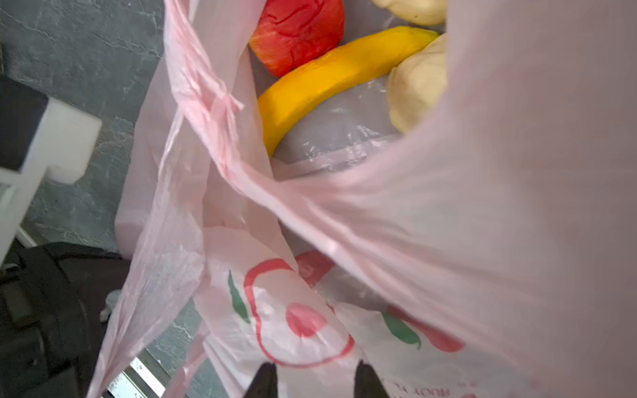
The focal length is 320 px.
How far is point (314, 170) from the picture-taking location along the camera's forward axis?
25.0 cm

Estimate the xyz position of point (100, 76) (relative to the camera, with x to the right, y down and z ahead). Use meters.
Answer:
(-0.194, -0.102, 0.283)

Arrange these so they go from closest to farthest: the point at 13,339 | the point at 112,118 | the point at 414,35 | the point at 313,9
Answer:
the point at 13,339
the point at 313,9
the point at 414,35
the point at 112,118

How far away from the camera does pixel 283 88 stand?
0.731 feet

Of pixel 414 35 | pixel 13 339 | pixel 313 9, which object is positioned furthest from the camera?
pixel 414 35

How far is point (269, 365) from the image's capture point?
100 mm

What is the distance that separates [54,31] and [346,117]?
0.920ft

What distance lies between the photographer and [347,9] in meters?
0.248

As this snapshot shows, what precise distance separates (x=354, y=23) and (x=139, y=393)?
33.5cm

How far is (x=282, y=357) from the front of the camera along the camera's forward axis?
140 mm

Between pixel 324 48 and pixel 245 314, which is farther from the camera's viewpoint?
pixel 324 48

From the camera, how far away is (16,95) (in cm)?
11.9

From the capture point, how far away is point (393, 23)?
0.242 meters

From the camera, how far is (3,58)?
11.80 inches

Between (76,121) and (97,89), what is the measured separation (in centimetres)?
18.7

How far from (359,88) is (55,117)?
187 mm

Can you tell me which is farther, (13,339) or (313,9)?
(313,9)

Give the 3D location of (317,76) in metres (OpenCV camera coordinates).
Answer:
(-0.001, -0.080, 0.220)

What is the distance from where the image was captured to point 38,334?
122mm

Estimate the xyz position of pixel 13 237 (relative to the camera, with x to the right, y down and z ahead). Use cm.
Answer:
(-12.0, 1.4, 12.5)

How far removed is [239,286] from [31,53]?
320mm

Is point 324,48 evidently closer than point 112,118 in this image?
Yes

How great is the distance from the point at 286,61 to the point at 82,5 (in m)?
0.216
